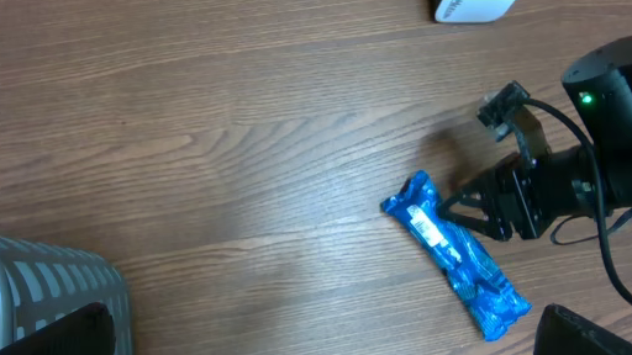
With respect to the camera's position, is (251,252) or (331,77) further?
(331,77)

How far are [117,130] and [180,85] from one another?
8.5 centimetres

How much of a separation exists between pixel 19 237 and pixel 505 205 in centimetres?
48.5

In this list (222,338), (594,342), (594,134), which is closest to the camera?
(594,342)

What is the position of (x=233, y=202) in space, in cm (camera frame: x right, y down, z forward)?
(-9.0, 2.8, 44.3)

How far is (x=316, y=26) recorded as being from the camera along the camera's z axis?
485 mm

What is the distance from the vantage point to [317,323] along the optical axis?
432 mm

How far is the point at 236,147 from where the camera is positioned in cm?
45.3

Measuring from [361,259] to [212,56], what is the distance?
0.288 m

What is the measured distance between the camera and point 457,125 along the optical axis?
482 millimetres

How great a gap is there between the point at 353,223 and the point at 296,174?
0.278ft

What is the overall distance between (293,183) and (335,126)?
0.271 ft

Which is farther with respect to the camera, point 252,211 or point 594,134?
point 252,211

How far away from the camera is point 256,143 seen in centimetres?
45.5

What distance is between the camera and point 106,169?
43.5cm

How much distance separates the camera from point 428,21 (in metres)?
0.500

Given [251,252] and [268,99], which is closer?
[251,252]

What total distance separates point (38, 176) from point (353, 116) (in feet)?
1.150

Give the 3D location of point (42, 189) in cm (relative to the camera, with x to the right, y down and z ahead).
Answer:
(-29.1, 1.3, 42.6)

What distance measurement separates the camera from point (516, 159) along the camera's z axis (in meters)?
0.359

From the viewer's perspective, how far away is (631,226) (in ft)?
1.587

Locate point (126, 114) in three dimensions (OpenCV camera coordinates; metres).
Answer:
(-0.211, -0.071, 0.447)

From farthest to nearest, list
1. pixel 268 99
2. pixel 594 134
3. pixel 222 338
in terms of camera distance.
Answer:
pixel 268 99
pixel 222 338
pixel 594 134
